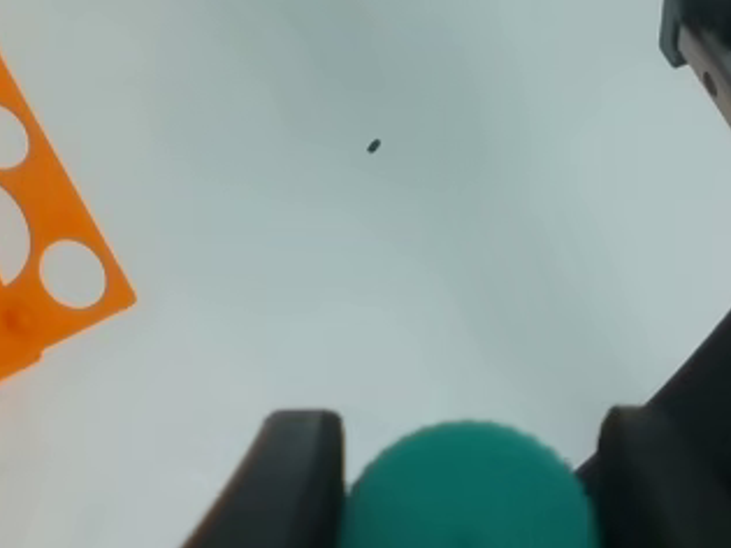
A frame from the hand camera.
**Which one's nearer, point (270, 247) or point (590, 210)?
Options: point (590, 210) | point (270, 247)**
point (270, 247)

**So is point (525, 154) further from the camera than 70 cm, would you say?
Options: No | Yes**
No

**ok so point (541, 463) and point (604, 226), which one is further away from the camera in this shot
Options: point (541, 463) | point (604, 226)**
point (604, 226)

